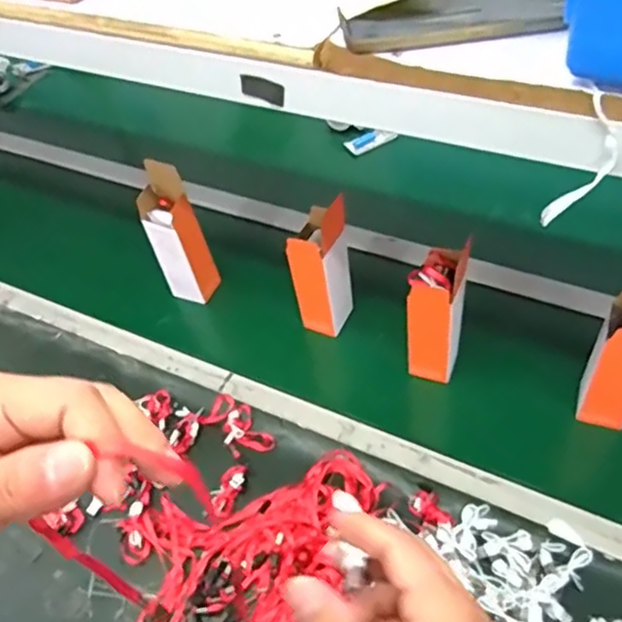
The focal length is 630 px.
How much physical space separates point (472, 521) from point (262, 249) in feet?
1.858

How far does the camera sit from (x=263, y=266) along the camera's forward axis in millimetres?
1083

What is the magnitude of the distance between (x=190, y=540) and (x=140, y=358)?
322mm

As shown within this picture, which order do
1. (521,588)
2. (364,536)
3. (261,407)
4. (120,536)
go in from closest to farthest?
(364,536), (521,588), (120,536), (261,407)

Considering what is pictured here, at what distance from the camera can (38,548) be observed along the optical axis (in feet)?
2.715

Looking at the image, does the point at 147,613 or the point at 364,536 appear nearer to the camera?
the point at 364,536

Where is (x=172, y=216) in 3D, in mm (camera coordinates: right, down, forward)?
(-205, -140, 938)

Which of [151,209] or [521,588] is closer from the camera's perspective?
[521,588]

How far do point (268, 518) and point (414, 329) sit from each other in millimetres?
306

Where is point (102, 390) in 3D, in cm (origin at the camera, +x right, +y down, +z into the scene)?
(-9.1, 3.5, 27.8)

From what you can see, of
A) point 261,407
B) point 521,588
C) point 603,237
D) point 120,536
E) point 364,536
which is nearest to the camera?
point 364,536

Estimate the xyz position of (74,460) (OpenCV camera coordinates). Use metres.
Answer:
(-0.091, 0.058, 0.247)

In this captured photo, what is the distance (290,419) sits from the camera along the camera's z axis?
2.948 feet

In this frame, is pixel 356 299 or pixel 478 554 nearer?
pixel 478 554

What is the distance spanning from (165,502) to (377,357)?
0.378m

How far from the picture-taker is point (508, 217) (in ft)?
3.508

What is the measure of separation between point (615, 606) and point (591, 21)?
2.041 ft

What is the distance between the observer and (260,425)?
0.900 metres

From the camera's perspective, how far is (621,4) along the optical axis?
329 mm

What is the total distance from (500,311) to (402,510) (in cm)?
32.1

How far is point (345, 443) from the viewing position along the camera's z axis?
86.3 cm

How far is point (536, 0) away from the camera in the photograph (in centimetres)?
48.4

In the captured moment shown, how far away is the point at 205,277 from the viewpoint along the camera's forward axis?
3.409 ft
